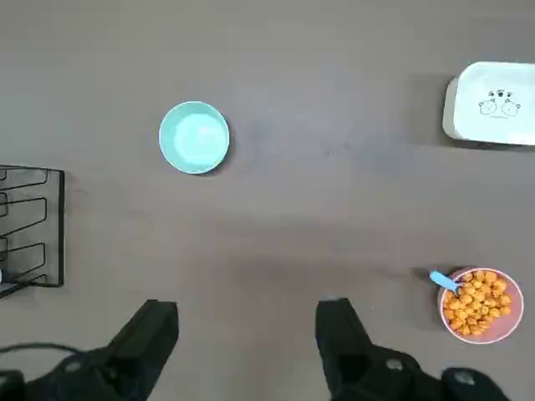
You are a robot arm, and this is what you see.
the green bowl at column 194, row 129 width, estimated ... 12 centimeters
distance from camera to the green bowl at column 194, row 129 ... 58 centimeters
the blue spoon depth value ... 52 centimeters
